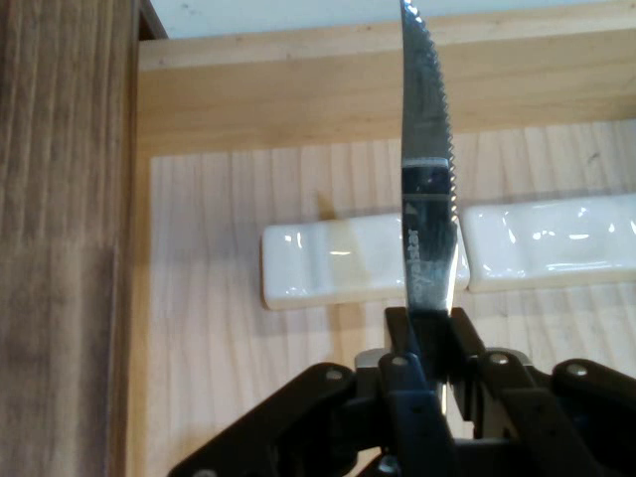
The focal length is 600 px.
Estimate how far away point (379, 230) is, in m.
0.316
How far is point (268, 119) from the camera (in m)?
0.318
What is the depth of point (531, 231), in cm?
30.8
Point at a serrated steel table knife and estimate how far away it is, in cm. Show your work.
Location: (429, 219)
Opposite edges: (402, 193), (453, 192)
Size in the image = √((453 - 402)² + (193 - 192)²) = 51 px
True size ≈ 1.4 cm
Depth = focal length × true size / size in the image = 600 × 1.4 / 51 = 16.5 cm
